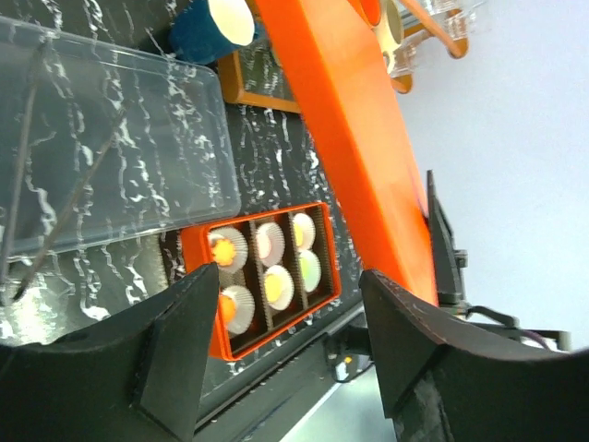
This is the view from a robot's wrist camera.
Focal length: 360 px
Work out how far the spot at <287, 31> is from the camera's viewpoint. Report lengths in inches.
5.3in

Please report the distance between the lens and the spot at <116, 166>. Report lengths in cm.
46.1cm

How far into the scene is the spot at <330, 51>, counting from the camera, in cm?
14.9cm

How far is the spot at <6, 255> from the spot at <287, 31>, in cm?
38.5cm

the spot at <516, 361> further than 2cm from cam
yes

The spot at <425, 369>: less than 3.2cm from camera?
no

